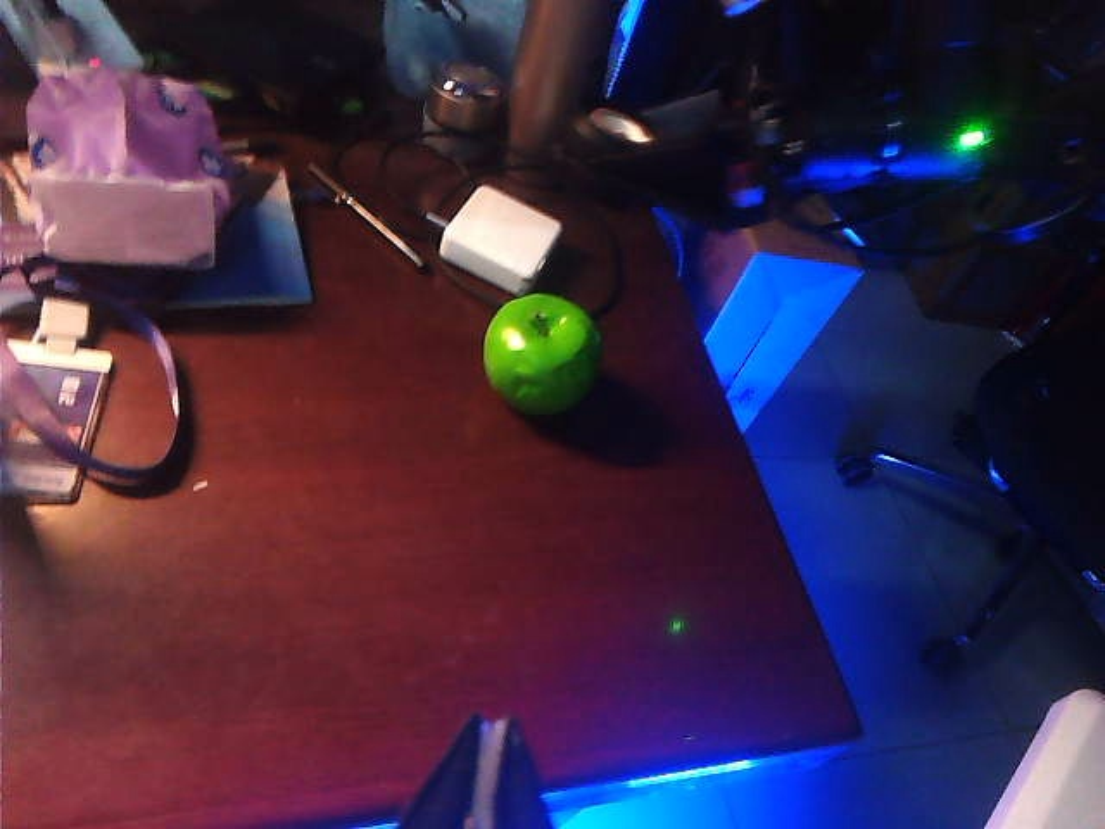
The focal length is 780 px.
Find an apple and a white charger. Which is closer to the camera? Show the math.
Apple: at (543, 344), depth ~ 51.3 cm
White charger: at (496, 237), depth ~ 62.4 cm
Comparison: 51.3 < 62.4
Answer: apple
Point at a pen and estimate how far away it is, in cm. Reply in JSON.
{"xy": [342, 197], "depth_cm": 64.1}
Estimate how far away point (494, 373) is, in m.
0.529
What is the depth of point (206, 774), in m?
0.373
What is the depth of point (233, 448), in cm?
48.1
